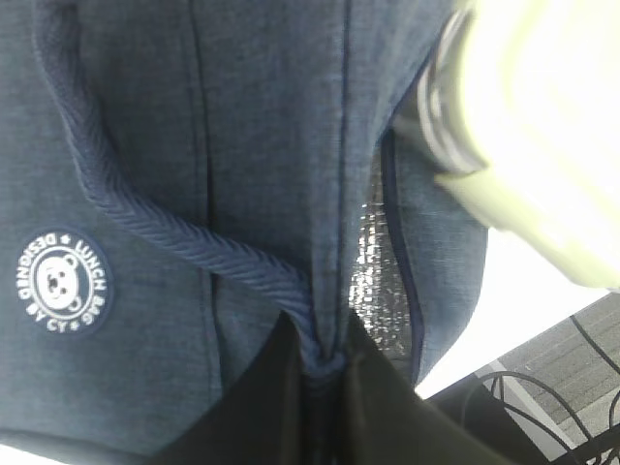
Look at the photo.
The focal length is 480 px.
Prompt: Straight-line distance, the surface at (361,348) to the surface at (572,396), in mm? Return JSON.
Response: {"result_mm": 1579}

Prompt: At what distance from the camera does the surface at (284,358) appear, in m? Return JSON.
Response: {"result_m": 0.092}

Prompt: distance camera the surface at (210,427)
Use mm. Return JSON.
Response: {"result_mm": 70}

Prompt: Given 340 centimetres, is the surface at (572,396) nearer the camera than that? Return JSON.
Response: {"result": true}

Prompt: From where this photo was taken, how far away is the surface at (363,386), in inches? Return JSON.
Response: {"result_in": 3.3}

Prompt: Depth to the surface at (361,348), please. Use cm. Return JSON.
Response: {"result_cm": 9.6}

